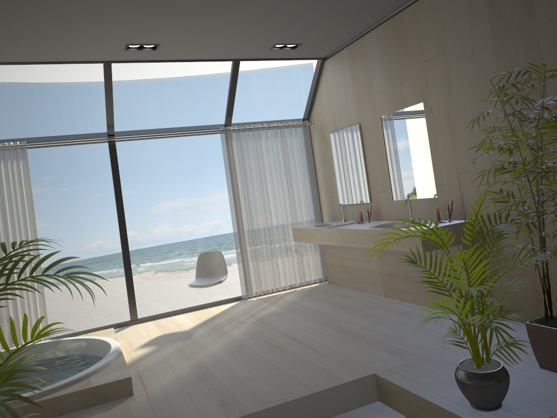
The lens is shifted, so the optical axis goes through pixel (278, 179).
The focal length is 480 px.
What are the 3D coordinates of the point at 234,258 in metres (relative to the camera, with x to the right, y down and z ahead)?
(-1.45, 2.59, 15.96)

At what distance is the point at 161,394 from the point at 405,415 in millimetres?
1556

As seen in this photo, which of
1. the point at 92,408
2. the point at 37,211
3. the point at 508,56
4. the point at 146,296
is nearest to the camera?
the point at 92,408

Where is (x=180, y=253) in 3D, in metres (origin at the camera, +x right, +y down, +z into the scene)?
(-3.18, 2.39, 15.61)

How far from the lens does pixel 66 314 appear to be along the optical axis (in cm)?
1426

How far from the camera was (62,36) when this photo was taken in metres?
4.03

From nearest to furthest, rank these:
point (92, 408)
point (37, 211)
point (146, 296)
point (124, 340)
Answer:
point (92, 408), point (124, 340), point (37, 211), point (146, 296)

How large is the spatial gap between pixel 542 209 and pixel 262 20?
2.75 meters

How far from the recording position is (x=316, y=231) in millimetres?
5359

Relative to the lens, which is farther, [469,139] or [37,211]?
[37,211]

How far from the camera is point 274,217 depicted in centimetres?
598

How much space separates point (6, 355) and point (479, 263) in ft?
13.3

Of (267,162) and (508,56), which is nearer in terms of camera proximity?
(508,56)

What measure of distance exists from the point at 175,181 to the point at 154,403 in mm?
13002

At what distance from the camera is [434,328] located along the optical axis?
3758mm

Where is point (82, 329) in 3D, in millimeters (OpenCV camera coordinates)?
(-5859, 4476, 14428)

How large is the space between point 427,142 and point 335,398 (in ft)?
7.86

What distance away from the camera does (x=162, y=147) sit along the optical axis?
15.7 meters

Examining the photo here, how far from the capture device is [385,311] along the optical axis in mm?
4457

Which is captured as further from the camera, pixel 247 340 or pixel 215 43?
pixel 215 43

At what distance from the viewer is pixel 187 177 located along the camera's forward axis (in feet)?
51.9

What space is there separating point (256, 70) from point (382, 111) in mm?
12003

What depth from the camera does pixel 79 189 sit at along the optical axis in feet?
48.4
